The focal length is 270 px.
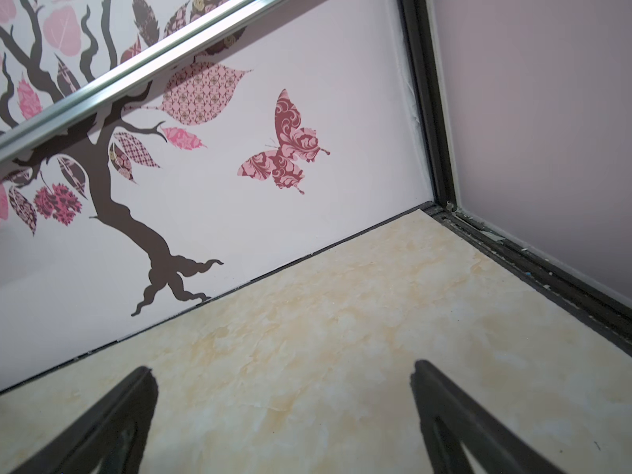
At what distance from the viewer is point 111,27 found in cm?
38.1

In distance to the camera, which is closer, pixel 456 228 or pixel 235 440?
pixel 235 440

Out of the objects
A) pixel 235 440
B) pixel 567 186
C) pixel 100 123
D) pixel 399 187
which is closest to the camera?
pixel 235 440

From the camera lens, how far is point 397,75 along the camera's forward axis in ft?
1.657

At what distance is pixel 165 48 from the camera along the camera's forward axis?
38.7cm

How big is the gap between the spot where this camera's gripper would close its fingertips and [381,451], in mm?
236

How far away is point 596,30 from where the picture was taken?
27.1 cm

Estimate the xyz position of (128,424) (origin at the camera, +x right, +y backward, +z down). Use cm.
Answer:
(-5.4, -7.2, 5.0)

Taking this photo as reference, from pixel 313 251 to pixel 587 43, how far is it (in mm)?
467

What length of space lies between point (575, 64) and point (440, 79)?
202 millimetres

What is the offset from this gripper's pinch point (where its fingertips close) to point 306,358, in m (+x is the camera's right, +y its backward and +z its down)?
(-0.005, -0.284, 0.111)

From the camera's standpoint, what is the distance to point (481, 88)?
41.2cm

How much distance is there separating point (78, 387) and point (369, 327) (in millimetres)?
585

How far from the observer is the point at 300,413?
0.321 metres

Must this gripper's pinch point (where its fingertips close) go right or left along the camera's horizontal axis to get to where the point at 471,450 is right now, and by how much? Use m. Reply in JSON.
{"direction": "right", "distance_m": 0.051}

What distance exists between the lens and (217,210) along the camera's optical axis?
534 millimetres

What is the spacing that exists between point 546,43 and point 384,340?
1.180 ft

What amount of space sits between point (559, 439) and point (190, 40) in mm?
610

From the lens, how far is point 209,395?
0.378 m

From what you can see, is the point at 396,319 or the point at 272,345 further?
the point at 272,345

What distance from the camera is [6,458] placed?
396mm

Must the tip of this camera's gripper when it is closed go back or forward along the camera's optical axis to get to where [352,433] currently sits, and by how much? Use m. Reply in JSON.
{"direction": "forward", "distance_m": 0.192}

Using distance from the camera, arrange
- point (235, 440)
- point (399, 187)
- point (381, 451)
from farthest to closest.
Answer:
point (399, 187), point (235, 440), point (381, 451)

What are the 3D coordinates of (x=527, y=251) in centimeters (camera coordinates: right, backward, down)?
(31.4, -44.7, 1.9)

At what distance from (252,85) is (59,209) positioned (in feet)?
1.480

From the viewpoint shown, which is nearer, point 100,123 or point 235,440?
point 235,440

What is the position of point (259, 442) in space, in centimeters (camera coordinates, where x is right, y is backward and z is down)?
(-6.7, -30.7, 22.0)
